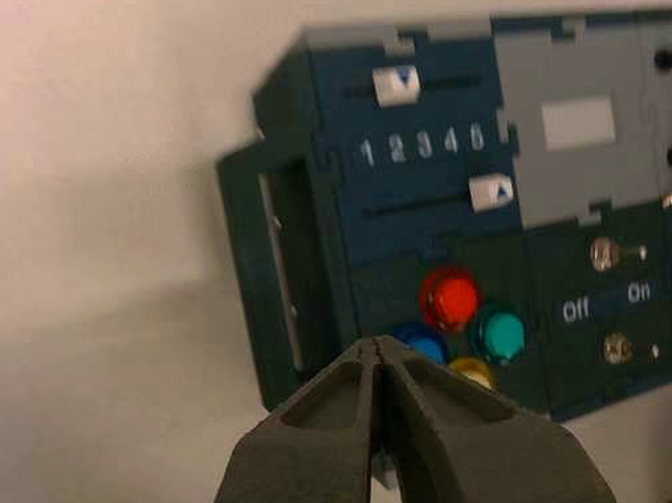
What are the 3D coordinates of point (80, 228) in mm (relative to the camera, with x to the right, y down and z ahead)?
(-139, -12, 312)

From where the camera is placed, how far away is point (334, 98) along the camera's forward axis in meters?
0.263

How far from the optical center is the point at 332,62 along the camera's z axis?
0.861 feet

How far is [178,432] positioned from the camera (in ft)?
1.067

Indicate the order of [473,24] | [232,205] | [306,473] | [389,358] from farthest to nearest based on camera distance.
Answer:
[473,24] → [232,205] → [389,358] → [306,473]

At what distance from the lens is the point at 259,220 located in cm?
25.2

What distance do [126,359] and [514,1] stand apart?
34.3 centimetres

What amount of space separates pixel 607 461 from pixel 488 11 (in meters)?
0.339

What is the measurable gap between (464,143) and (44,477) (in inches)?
11.00

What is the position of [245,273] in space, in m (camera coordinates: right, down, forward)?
(-0.039, 0.010, 0.252)

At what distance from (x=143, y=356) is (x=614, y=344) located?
263 mm

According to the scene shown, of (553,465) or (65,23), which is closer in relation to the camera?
(553,465)

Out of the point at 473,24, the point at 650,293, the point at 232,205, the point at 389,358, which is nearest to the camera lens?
the point at 389,358

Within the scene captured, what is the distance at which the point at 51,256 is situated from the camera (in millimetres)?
307

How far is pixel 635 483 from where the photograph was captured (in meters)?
0.436

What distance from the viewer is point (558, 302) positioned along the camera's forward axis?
12.02 inches

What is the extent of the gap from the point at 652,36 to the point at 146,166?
11.73 inches

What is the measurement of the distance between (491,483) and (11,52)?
324mm

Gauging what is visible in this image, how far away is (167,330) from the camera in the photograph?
326mm

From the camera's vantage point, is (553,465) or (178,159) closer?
(553,465)

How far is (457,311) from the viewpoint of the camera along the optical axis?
0.897 feet

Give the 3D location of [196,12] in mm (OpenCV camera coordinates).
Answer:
(-80, -137, 330)

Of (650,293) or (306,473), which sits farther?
(650,293)
